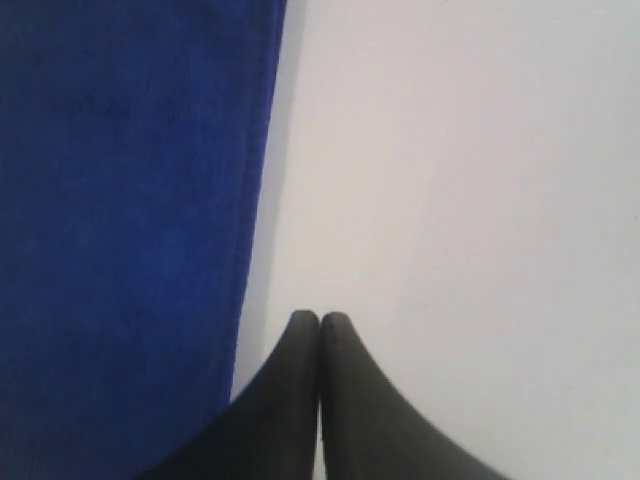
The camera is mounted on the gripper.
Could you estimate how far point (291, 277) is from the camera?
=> From where the picture was taken, point (291, 277) is about 17.5 cm away.
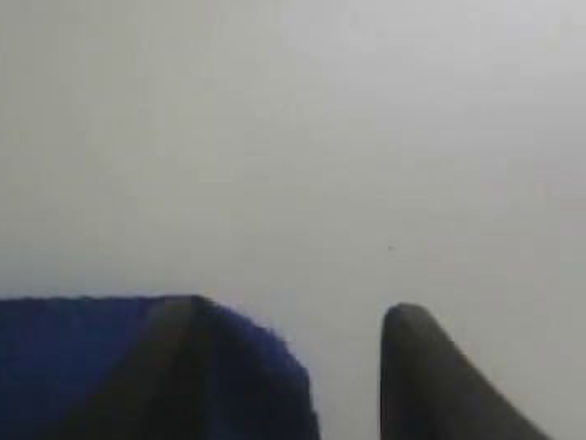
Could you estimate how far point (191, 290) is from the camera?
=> From where the picture was taken, point (191, 290) is about 15.8 cm away.
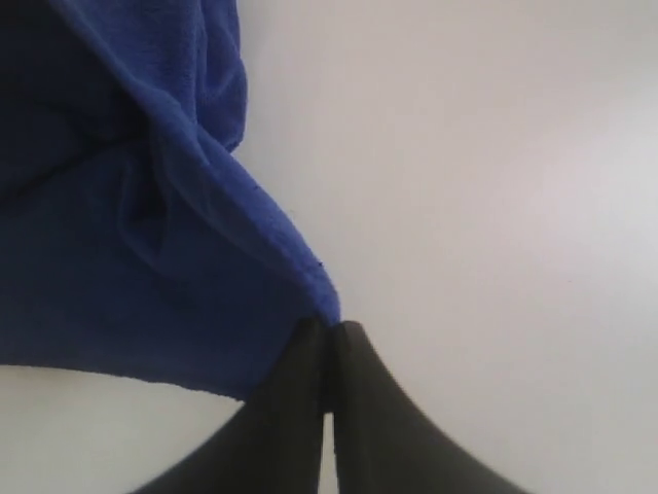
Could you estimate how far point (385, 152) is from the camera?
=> From where the picture was taken, point (385, 152) is about 31.1 cm away.
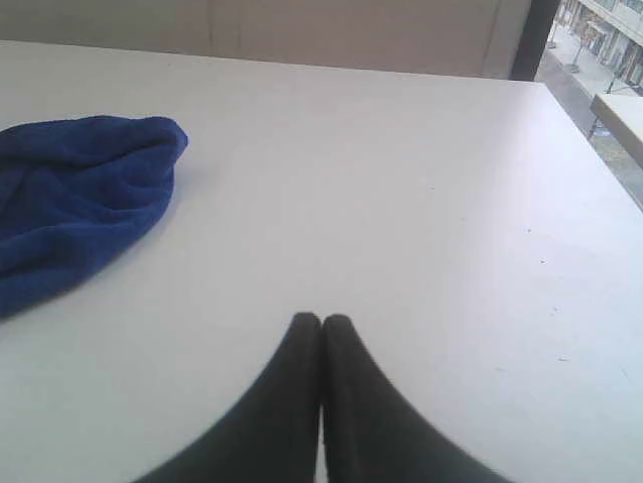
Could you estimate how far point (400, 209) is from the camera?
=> From where the picture was taken, point (400, 209) is about 43.4 cm away.
